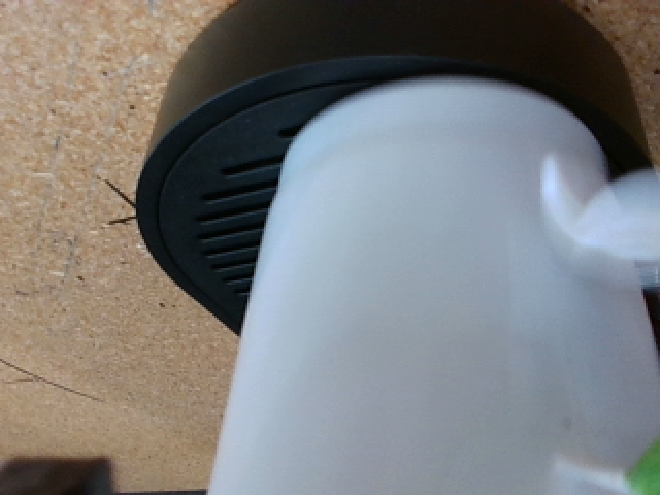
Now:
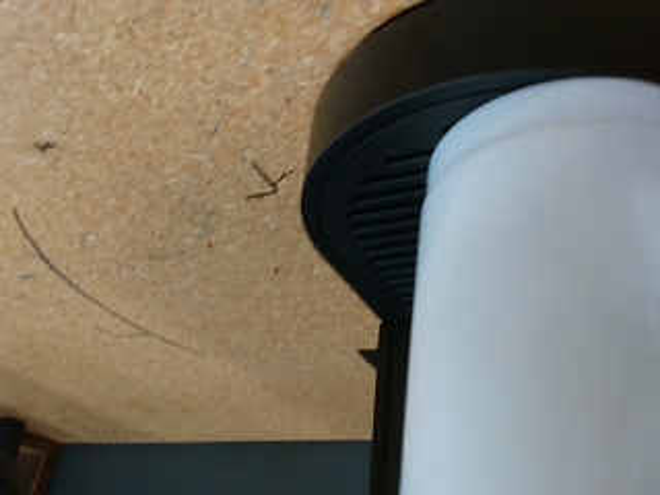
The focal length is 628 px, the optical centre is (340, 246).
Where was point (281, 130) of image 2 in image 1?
[132, 143]
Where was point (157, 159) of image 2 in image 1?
[1, 179]
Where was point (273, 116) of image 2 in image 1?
[119, 126]
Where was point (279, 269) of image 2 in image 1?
[164, 303]
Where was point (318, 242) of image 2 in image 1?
[170, 271]
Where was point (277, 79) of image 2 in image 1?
[114, 81]
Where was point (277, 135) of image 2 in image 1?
[128, 148]
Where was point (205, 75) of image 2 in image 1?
[32, 78]
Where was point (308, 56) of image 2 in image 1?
[144, 54]
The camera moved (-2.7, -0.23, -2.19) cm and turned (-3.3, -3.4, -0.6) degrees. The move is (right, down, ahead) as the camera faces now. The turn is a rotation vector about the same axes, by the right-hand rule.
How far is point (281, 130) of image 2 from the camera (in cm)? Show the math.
Match in image 1: (132, 143)
Lens distortion: small
With the camera's turn undone = (132, 143) rotated by (3.3, 3.4, 0.6) degrees = (172, 106)
Shift in x = 172 - 281 = -109 px
Pixels from centre = 172 - 340 = -168 px
Depth = (focal length * move right - pixels from centre * move ahead) / shift = (628 * (-2.7) - (-168) * (-2.19)) / (-109) = (-1695.6 - 367.92) / (-109) = -2063.52 / (-109) = 18.9 cm
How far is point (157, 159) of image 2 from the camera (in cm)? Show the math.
Match in image 1: (1, 179)
Lens distortion: small
With the camera's turn undone = (1, 179) rotated by (3.3, 3.4, 0.6) degrees = (46, 141)
Shift in x = 46 - 157 = -111 px
Pixels from centre = 46 - 340 = -294 px
Depth = (focal length * move right - pixels from centre * move ahead) / shift = (628 * (-2.7) - (-294) * (-2.19)) / (-111) = (-1695.6 - 643.86) / (-111) = -2339.46 / (-111) = 21.1 cm
